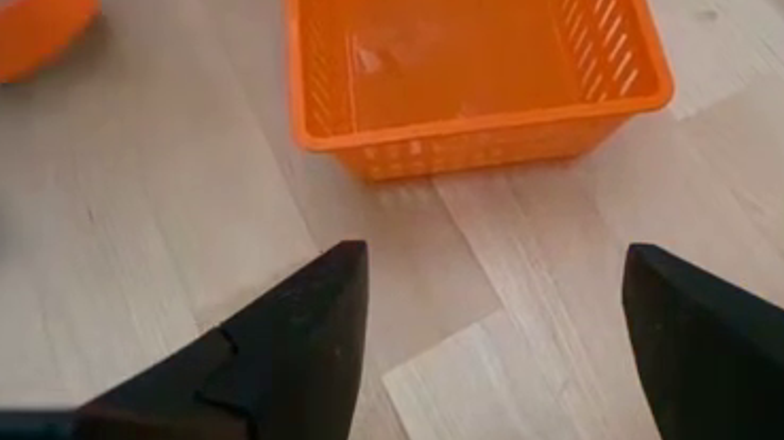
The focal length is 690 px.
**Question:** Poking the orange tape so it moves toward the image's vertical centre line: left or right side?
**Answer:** left

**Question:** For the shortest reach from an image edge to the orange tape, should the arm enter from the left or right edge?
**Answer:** left

